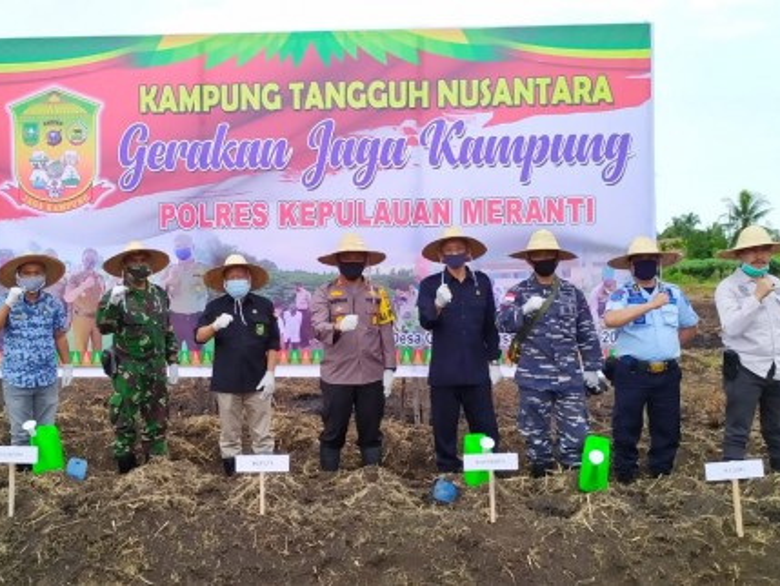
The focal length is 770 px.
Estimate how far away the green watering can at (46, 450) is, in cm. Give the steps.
Edge pixels: (31, 420), (42, 473)
Actual size ~ 35.8 cm
Apparent size = sqrt((42 - 31)**2 + (473 - 420)**2) = 54 px
Depth = focal length * actual size / apparent size = 770 * 35.8 / 54 = 510.5 cm
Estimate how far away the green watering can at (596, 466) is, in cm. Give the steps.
Edge pixels: (596, 433), (590, 493)
Actual size ~ 35.3 cm
Apparent size = sqrt((596 - 590)**2 + (493 - 433)**2) = 60 px
Depth = focal length * actual size / apparent size = 770 * 35.3 / 60 = 453.0 cm
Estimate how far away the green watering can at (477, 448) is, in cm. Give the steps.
Edge pixels: (476, 432), (476, 486)
Actual size ~ 33.1 cm
Apparent size = 486 - 432 = 54 px
Depth = focal length * actual size / apparent size = 770 * 33.1 / 54 = 472.0 cm
